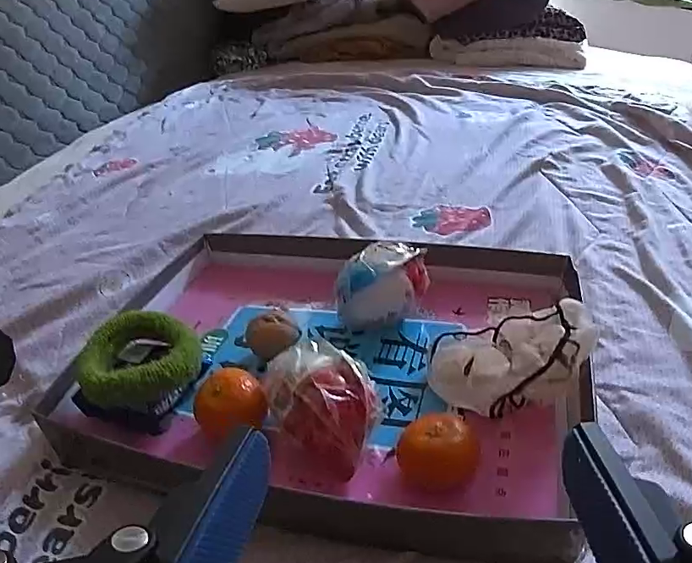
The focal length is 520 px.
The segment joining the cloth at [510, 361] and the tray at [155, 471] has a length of 18.0 cm.
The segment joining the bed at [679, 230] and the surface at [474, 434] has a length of 32.9 cm.
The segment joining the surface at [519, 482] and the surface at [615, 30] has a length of 284.0 cm.
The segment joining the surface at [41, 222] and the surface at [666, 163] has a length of 76.7 cm.
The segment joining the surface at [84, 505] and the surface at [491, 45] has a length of 119.1 cm.
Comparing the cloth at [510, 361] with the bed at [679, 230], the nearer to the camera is the cloth.
